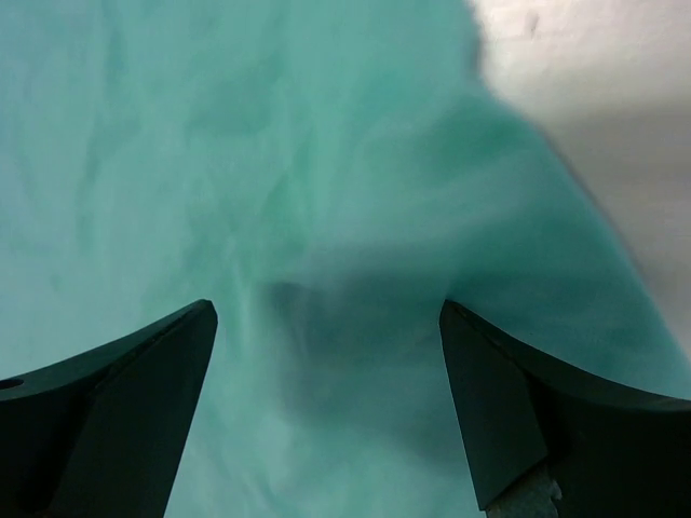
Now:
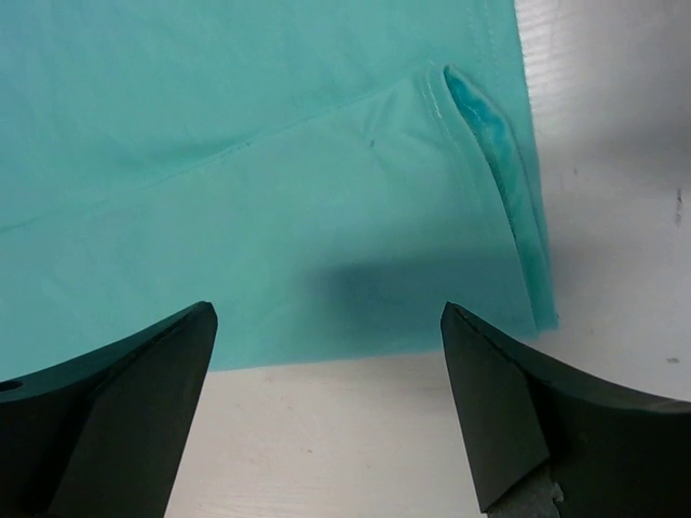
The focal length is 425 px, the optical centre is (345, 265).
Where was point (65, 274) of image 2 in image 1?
out of view
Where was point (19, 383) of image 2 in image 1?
on the gripper
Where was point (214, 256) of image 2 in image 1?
out of view
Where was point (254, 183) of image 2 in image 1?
out of view
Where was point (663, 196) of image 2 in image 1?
out of view
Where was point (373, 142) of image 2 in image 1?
out of view
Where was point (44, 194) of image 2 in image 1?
out of view
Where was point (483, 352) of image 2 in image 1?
on the gripper
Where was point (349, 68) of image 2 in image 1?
out of view
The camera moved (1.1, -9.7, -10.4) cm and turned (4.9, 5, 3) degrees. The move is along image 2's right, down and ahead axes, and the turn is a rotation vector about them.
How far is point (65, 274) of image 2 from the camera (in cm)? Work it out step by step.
In image 1: out of view, so can't triangulate
Estimated depth ≈ 27.5 cm
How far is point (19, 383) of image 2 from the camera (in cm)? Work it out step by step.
In image 1: it moves with the camera, so can't triangulate
Estimated depth ≈ 7.7 cm
